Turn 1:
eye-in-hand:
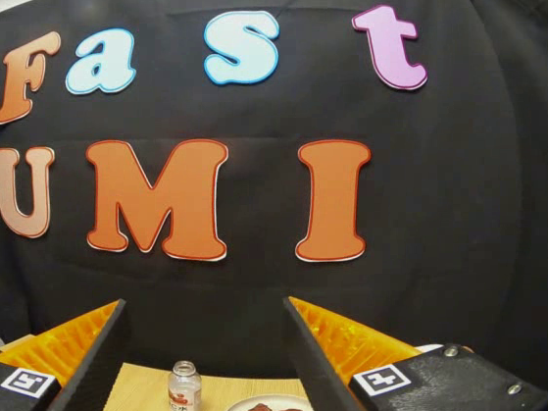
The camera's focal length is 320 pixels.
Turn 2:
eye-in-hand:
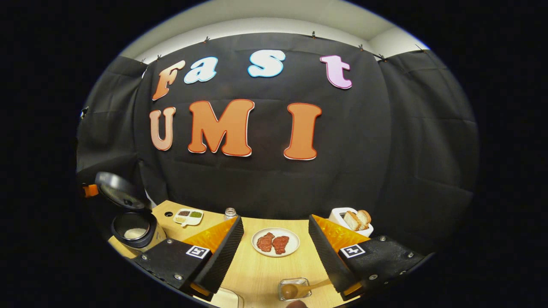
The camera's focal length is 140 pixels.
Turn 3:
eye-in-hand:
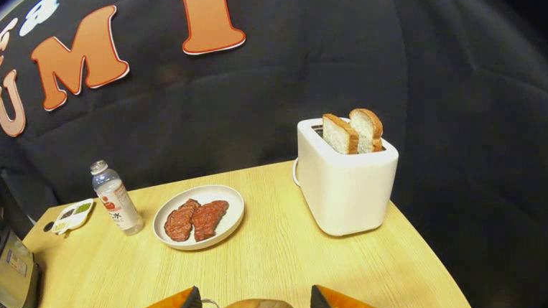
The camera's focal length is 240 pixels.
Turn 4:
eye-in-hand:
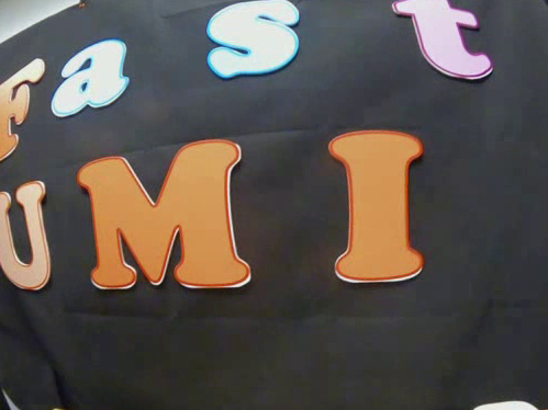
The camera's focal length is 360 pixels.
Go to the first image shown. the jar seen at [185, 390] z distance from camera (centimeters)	46.7
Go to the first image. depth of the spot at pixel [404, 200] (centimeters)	70.5
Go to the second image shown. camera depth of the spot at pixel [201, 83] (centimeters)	57.7
